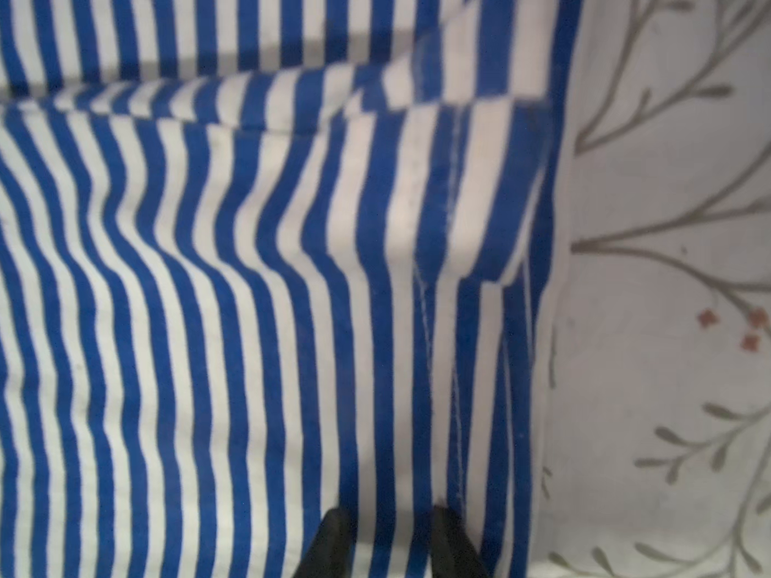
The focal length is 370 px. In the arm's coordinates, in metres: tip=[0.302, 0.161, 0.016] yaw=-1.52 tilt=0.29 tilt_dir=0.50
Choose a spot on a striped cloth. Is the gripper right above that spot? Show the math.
Striped cloth: at (209, 216)
Spot straight below the gripper: (388, 525)
Error right in the image ≈ -0.039 m
Error up in the image ≈ 0.073 m
Image right, in the arm's axes = (cos(yaw), sin(yaw)) = (cos(-1.52), sin(-1.52)) = (0.051, -0.999)
Image up, in the arm's axes = (-sin(yaw), cos(yaw)) = (0.999, 0.051)
Move = error right * image right + error up * image up = -0.039 * (0.051, -0.999) + 0.073 * (0.999, 0.051) = (0.071, 0.043) m
Target = tip + move = (0.302, 0.161) + (0.071, 0.043) = (0.373, 0.204) m
Distance to move = sqrt(0.071^2 + 0.043^2) = 0.083 m
Lined up (within 0.02 m)? 0.083 >= 0.02, so no
